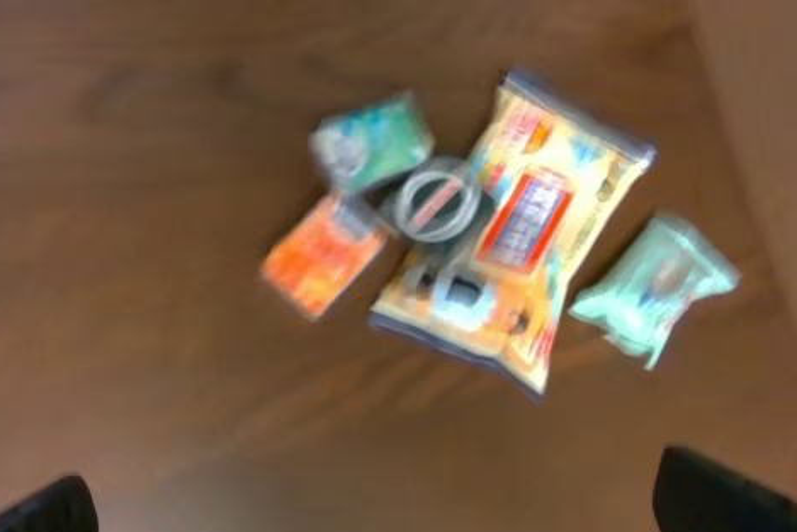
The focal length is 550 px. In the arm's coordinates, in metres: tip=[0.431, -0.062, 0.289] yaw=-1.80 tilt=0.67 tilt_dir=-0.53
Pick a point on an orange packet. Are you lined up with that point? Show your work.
Orange packet: pixel (330, 247)
Spot straight below the gripper: (259, 440)
Error right in the image ≈ 0.041 m
Error up in the image ≈ 0.131 m
Image right, in the arm's axes = (cos(yaw), sin(yaw)) = (cos(-1.80), sin(-1.80)) = (-0.227, -0.974)
Image up, in the arm's axes = (-sin(yaw), cos(yaw)) = (0.974, -0.227)
Move = error right × image right + error up × image up = 0.041 × (-0.227, -0.974) + 0.131 × (0.974, -0.227) = (0.118, -0.070) m
Goal = tip + move = (0.431, -0.062) + (0.118, -0.070) = (0.549, -0.132) m
Length of the move = √(0.118² + (-0.070)²) = 0.137 m
Lined up (within 0.02 m)? 0.137 ≥ 0.02, so no
